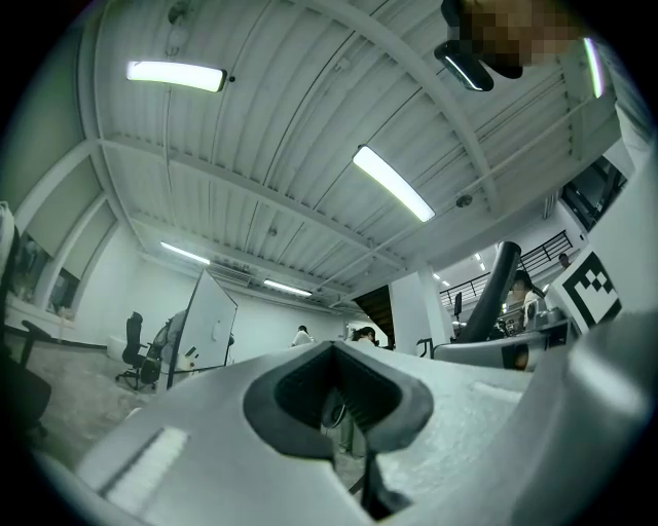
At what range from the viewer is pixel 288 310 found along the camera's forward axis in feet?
13.974

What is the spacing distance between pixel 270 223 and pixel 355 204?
1.284 m

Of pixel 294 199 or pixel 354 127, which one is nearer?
pixel 354 127

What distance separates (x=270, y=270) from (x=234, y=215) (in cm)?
134.7

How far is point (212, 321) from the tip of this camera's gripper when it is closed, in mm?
1743

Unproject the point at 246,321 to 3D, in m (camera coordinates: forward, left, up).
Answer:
(3.496, 2.110, -1.446)

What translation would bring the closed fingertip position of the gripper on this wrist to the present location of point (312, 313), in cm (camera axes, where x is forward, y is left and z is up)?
(451.4, 56.5, -149.5)

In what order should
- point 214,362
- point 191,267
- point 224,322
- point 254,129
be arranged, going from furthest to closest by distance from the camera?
point 191,267, point 224,322, point 214,362, point 254,129

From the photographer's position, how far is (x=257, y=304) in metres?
3.829

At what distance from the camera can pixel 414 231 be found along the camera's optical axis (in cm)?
226.3

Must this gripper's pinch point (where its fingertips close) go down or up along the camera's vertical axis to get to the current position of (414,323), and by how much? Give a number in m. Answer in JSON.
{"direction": "down", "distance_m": 1.118}

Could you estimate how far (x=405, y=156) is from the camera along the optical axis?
4.411ft

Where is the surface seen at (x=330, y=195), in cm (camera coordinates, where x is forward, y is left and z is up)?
(183.8, -0.5, 85.0)

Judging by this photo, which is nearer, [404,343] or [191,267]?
[404,343]

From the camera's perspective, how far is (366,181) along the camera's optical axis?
164.7cm

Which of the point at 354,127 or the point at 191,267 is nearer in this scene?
the point at 354,127

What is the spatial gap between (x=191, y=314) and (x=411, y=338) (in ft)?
10.808

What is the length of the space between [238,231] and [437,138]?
3.040 m

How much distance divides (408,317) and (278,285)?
2806 mm

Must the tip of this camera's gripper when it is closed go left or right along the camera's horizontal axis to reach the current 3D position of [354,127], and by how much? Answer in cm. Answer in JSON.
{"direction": "right", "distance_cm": 21.6}

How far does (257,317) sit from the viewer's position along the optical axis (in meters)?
3.693

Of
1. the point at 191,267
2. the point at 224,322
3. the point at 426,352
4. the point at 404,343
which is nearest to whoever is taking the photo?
the point at 224,322

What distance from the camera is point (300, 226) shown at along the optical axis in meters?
2.306

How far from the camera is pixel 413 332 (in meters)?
2.648

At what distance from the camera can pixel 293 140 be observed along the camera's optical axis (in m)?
1.276

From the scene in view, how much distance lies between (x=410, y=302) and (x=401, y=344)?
0.864 meters

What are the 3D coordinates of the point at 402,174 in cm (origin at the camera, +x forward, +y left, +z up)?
(151.8, -81.7, 101.6)
